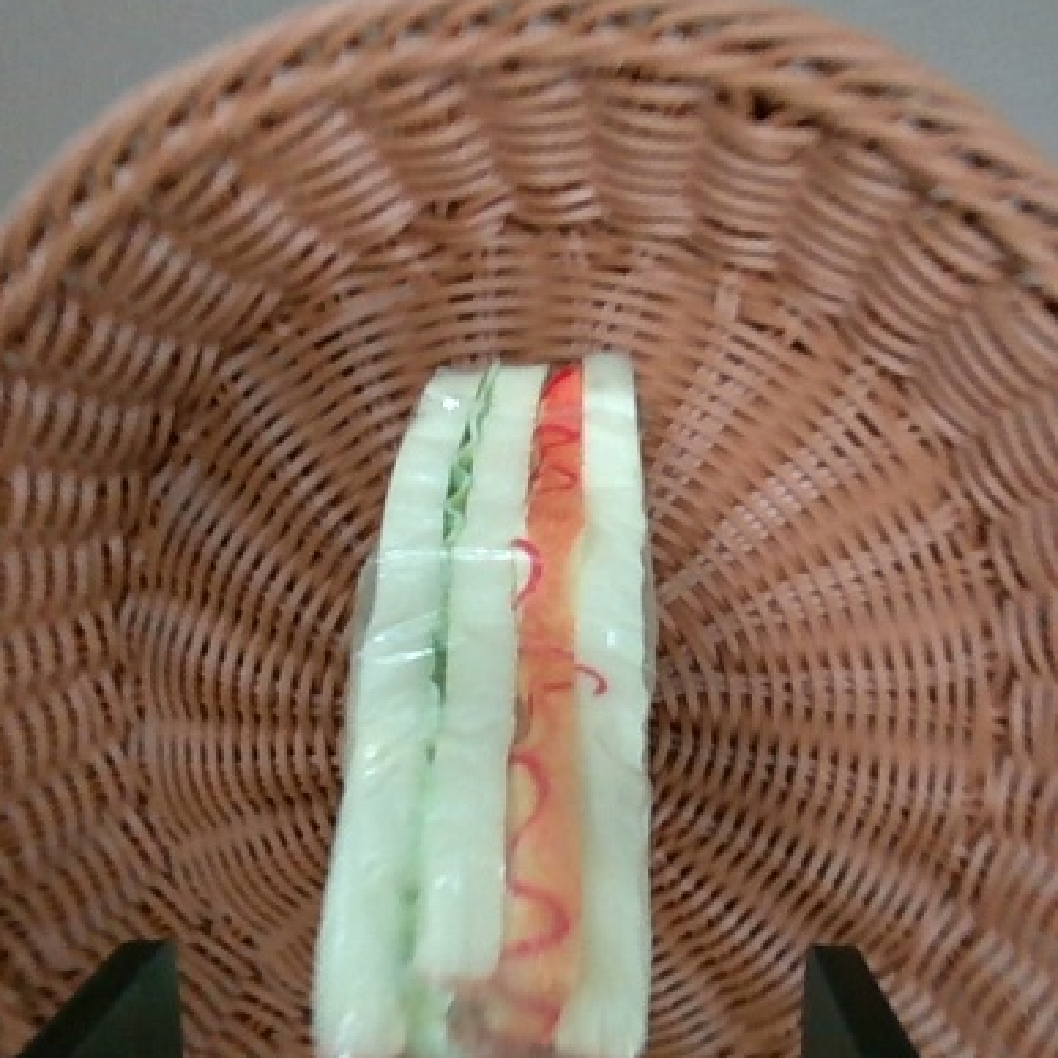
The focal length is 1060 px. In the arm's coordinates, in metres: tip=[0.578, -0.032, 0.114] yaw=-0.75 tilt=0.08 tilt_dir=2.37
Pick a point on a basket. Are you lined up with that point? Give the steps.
Basket: pixel (963, 717)
Spot straight below the gripper: (500, 960)
Gap right in the picture ≈ 0.096 m
Gap up in the picture ≈ 0.013 m
Picture right, in the arm's axes = (cos(yaw), sin(yaw)) = (cos(-0.75), sin(-0.75)) = (0.732, -0.682)
Picture up, in the arm's axes = (-sin(yaw), cos(yaw)) = (0.682, 0.732)
Move = gap right × picture right + gap up × picture up = 0.096 × (0.732, -0.682) + 0.013 × (0.682, 0.732) = (0.079, -0.056) m
Goal = tip + move = (0.578, -0.032) + (0.079, -0.056) = (0.657, -0.088) m
Distance to move = √(0.079² + (-0.056)²) = 0.097 m
Lined up (within 0.02 m)? 0.097 ≥ 0.02, so no
